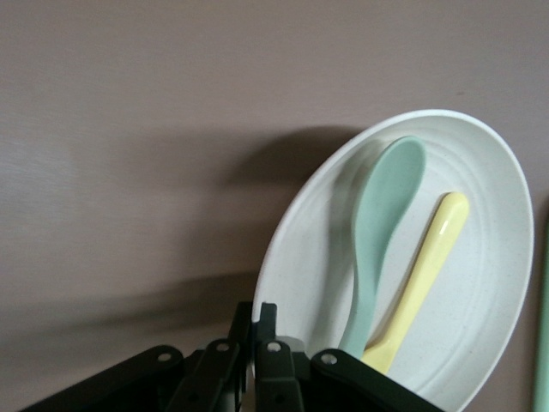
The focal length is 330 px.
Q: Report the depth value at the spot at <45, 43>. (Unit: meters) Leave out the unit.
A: 0.15
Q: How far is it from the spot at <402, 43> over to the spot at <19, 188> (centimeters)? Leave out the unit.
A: 23
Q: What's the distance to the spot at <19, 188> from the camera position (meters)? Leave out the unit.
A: 0.15
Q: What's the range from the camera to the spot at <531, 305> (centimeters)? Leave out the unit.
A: 28
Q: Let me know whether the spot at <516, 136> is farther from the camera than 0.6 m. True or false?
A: False
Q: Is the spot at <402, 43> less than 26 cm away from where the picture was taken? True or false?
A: True
